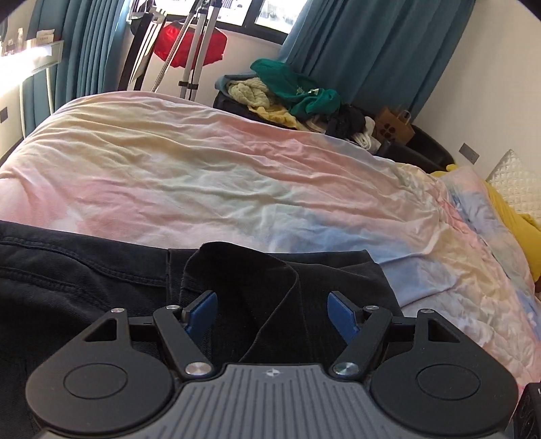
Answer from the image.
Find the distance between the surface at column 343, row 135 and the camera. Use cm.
Approximately 133.3cm.
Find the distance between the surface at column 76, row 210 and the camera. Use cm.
Approximately 25.4cm.
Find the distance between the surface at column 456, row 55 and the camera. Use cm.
Approximately 134.3cm.
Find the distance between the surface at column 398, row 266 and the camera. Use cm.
Approximately 43.7cm.
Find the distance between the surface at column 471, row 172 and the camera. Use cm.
Approximately 102.0cm.
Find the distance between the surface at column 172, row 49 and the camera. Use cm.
Approximately 84.5cm.
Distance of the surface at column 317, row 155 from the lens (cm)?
Approximately 59.6cm.
